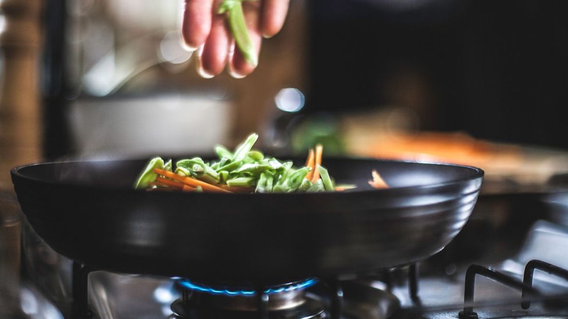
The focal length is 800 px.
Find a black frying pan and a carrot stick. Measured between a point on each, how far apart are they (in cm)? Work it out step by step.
Black frying pan: pixel (245, 221), depth: about 42.3 cm
Carrot stick: pixel (190, 181), depth: about 53.0 cm
Offset in the image plane: about 4.5 cm
Depth offset = 53.0 - 42.3 = 10.7 cm
Distance = sqrt(offset in the image plane^2 + depth offset^2) = sqrt(4.5^2 + 10.7^2) = 11.6 cm
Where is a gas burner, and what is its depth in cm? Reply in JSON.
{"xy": [247, 302], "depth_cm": 53.0}
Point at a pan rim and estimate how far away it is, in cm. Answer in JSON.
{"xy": [380, 191], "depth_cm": 43.0}
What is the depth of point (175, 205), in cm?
42.4
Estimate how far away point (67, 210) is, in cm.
44.3
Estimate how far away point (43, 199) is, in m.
0.453
